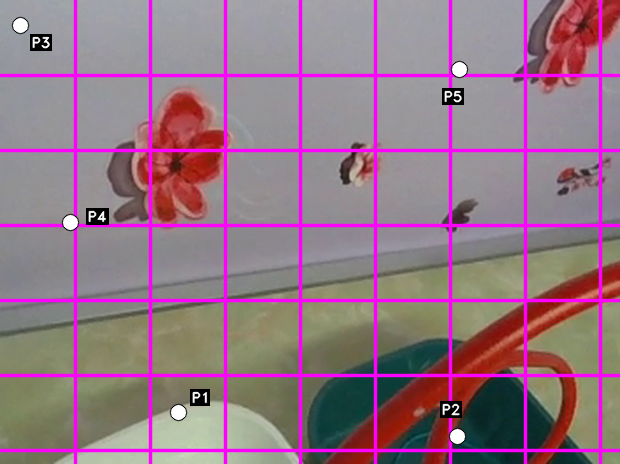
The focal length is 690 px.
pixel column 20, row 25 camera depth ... 395 mm.
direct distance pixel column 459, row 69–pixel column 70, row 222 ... 315 mm.
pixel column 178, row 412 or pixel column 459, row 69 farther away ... Pixel column 459, row 69.
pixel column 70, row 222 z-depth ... 503 mm.
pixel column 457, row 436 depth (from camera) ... 509 mm.
